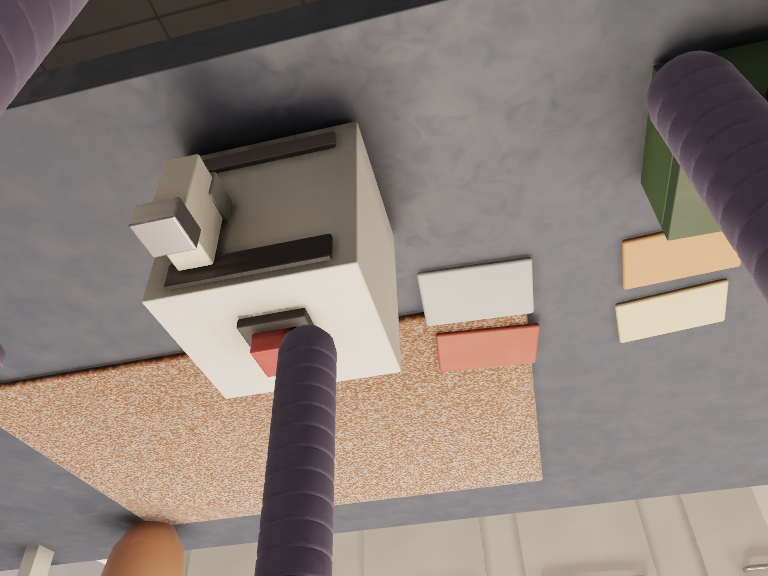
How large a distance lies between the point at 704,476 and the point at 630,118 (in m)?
0.974

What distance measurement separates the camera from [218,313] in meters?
0.504

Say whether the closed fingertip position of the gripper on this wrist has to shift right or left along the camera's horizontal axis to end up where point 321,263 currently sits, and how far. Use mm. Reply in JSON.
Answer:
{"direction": "left", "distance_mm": 45}

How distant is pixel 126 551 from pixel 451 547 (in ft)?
4.524

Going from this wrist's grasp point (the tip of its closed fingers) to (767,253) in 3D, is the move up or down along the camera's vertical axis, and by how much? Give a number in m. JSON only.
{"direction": "down", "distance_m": 0.027}

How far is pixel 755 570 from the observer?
6.678ft

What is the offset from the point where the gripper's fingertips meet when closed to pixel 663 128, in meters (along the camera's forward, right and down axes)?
(-0.020, 0.057, 0.001)

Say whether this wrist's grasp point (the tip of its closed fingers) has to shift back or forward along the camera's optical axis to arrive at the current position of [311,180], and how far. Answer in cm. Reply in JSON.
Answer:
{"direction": "forward", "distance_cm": 40.1}

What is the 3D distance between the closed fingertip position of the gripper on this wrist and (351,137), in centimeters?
44.1

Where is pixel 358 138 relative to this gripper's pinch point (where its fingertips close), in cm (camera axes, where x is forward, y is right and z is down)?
(43.2, -2.0, -10.7)

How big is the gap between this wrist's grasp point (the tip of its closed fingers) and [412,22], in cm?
42.3

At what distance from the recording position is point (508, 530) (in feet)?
7.587

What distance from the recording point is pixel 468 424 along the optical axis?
3.407ft

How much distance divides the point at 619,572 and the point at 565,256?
1.824 meters

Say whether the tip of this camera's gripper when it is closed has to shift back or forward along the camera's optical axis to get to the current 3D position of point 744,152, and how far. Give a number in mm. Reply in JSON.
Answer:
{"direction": "back", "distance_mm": 41}

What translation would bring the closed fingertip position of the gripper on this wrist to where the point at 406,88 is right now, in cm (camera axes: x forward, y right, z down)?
(42.4, 2.4, -15.1)

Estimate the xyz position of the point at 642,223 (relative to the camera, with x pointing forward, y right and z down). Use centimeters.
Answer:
(70.3, 29.7, -7.4)

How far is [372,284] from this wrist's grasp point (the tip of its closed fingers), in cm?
37.3

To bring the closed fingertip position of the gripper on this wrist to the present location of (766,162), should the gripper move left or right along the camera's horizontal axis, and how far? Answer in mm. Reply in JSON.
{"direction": "right", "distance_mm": 62}

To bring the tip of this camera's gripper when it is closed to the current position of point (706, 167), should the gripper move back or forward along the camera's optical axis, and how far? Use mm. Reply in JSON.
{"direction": "back", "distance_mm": 35}
